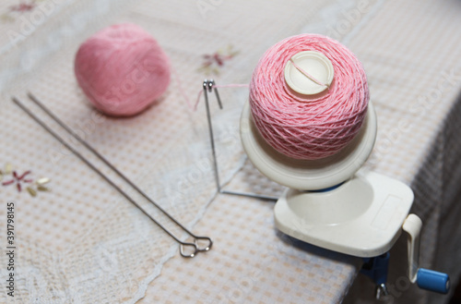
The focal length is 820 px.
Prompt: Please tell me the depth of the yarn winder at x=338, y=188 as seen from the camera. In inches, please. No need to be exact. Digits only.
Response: 27

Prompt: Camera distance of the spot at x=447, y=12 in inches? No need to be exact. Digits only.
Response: 37

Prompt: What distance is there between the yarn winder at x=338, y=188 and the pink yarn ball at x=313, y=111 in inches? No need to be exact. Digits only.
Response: 3

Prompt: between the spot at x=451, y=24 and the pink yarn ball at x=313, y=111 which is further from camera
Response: spot at x=451, y=24

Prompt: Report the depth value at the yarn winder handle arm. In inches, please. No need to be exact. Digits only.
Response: 28

